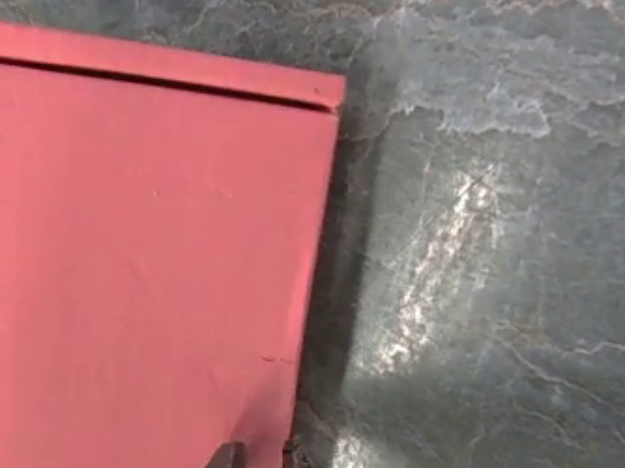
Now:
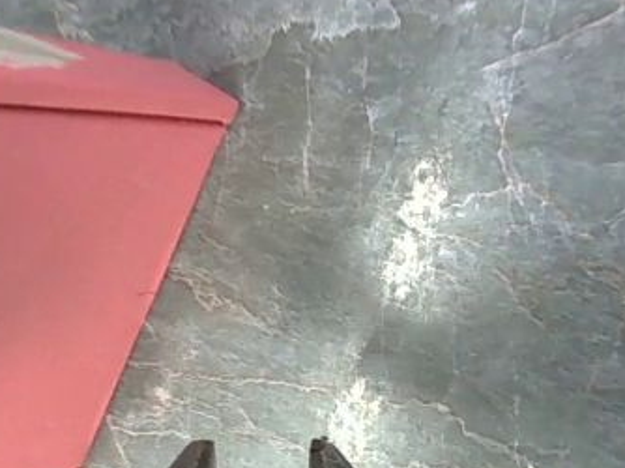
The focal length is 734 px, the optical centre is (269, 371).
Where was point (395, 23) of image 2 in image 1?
[543, 131]
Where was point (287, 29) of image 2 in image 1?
[409, 111]
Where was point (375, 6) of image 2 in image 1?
[521, 107]
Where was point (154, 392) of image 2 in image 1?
out of view
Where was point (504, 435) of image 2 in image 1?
out of view
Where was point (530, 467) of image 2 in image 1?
out of view
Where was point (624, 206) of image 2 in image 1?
out of view
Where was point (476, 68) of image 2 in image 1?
out of view
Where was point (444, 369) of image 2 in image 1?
out of view
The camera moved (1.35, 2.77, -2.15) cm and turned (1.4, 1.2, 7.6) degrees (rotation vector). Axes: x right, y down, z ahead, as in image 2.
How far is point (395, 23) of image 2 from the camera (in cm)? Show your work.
Match in image 1: (543, 131)
Lens distortion: small
Corrected for the turn = (543, 131) rotated by (-1.4, -1.2, -7.6) degrees = (491, 120)
Shift in y = 120 − 23 = 97 px
Pixels from centre = 120 − 371 = -251 px
Depth = (focal length × move down − pixels from centre × move ahead) / shift = (734 × 2.77 − (-251) × (-2.15)) / 97 = (2033.18 − 539.65) / 97 = 1493.53 / 97 = 15.4 cm
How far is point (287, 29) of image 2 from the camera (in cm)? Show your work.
Match in image 1: (409, 111)
Lens distortion: small
Corrected for the turn = (409, 111) rotated by (-1.4, -1.2, -7.6) degrees = (358, 117)
Shift in y = 117 − 29 = 88 px
Pixels from centre = 117 − 371 = -254 px
Depth = (focal length × move down − pixels from centre × move ahead) / shift = (734 × 2.77 − (-254) × (-2.15)) / 88 = (2033.18 − 546.1) / 88 = 1487.08 / 88 = 16.9 cm
